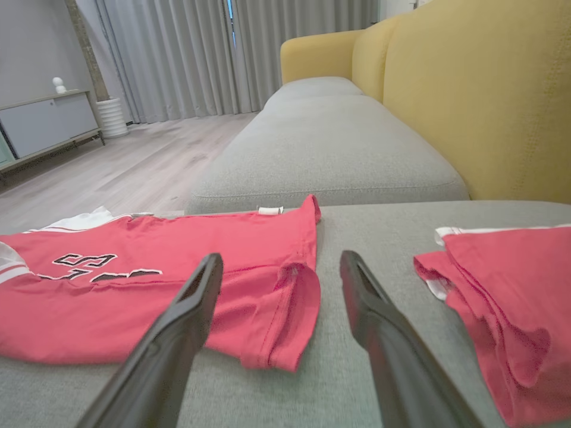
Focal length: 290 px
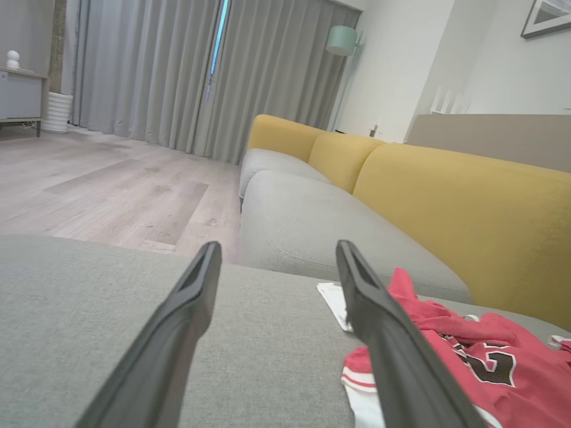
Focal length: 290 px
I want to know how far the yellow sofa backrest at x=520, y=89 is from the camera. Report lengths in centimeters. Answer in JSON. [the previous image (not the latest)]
{"value_cm": 45}

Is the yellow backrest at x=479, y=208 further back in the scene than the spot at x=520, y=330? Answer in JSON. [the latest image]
{"value": true}

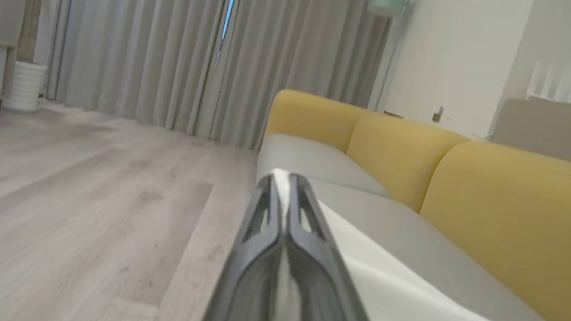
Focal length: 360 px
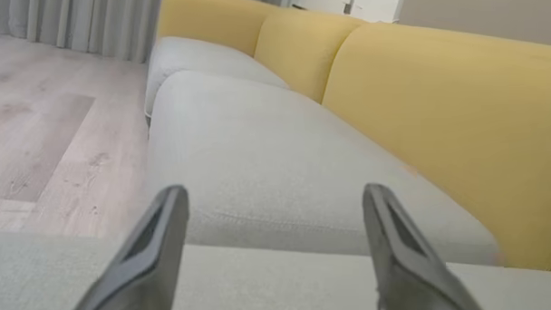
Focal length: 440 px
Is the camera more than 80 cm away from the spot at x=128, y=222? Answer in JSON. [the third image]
{"value": true}

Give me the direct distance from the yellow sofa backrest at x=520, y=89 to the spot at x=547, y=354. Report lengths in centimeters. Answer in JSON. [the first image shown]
{"value_cm": 46}

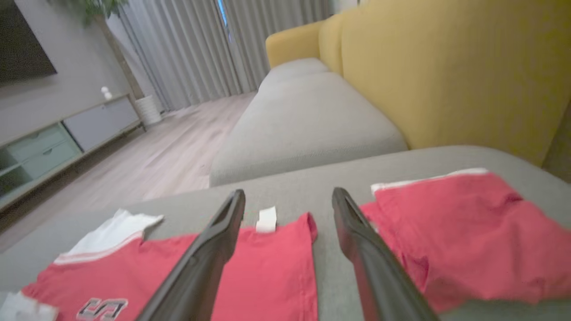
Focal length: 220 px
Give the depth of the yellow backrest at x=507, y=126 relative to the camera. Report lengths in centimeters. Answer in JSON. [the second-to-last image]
{"value_cm": 84}

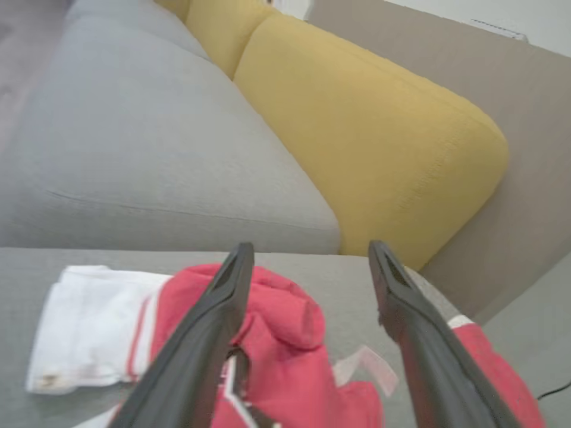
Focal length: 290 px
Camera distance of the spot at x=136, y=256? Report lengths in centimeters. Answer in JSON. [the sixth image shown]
{"value_cm": 30}

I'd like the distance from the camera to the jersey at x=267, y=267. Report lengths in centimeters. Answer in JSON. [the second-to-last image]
{"value_cm": 24}

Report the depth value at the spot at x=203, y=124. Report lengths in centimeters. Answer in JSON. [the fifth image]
{"value_cm": 248}

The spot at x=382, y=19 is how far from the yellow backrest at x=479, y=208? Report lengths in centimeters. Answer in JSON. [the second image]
{"value_cm": 264}

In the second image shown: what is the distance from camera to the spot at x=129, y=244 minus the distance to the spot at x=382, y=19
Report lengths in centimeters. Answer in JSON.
{"value_cm": -163}

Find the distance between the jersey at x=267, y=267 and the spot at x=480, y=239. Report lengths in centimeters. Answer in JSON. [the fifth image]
{"value_cm": 20}

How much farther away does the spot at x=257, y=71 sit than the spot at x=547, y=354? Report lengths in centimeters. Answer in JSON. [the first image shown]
{"value_cm": 330}

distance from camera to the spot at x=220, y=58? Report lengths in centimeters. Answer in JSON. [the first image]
{"value_cm": 341}

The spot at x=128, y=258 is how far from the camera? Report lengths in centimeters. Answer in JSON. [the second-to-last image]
{"value_cm": 30}

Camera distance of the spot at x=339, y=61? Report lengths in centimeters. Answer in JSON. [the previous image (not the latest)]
{"value_cm": 143}

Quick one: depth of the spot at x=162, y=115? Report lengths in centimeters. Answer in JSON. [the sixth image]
{"value_cm": 57}

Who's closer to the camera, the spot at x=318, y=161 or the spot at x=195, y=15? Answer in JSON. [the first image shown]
{"value": "spot at x=318, y=161"}

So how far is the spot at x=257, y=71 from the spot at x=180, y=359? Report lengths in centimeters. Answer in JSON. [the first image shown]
{"value_cm": 376}

